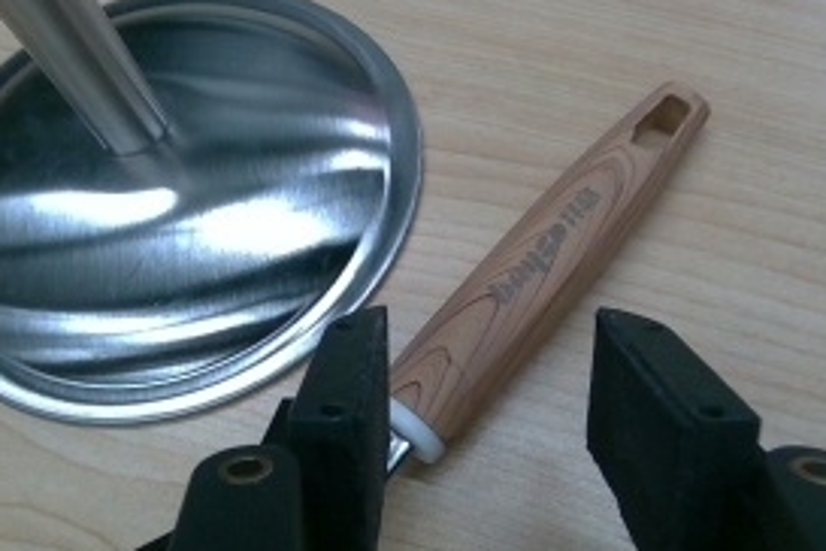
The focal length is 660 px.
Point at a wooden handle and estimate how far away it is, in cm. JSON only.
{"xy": [470, 349], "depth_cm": 14.1}
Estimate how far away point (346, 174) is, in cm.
17.9
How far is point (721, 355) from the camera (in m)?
0.16
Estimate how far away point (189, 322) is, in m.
0.17
